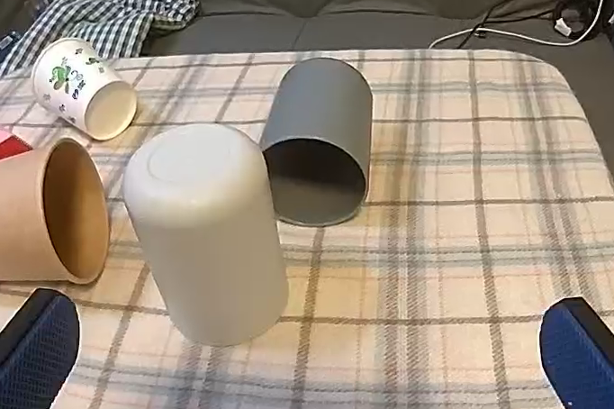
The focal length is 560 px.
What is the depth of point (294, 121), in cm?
32.5
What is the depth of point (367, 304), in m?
0.294
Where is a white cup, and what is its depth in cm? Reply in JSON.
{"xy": [75, 86], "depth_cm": 41.3}
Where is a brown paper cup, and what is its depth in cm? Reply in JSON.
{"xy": [30, 215], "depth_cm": 26.9}
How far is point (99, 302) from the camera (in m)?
0.305
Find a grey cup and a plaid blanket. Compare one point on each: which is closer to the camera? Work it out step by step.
Grey cup: at (320, 122), depth ≈ 32.0 cm
Plaid blanket: at (394, 390), depth ≈ 25.0 cm
Compare the depths: 25.0 < 32.0
Closer: plaid blanket
